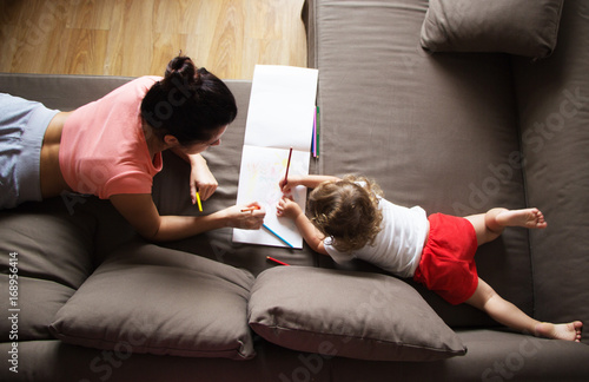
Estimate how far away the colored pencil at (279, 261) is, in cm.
121.2
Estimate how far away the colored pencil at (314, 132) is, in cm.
133.2
